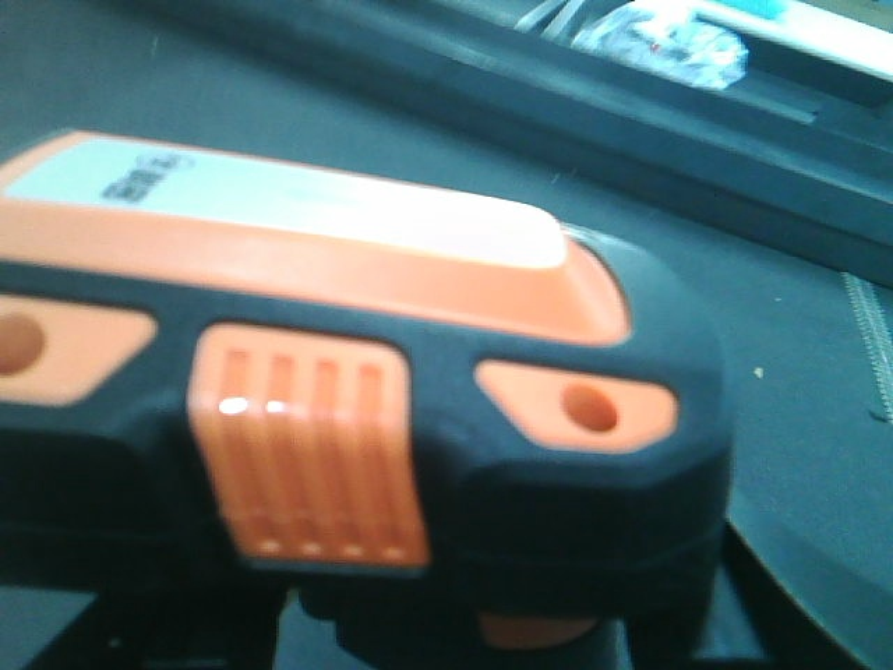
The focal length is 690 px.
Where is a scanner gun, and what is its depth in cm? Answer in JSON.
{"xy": [350, 392], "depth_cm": 6.0}
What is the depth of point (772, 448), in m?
0.447
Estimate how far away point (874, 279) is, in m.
0.649
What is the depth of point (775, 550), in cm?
7.8
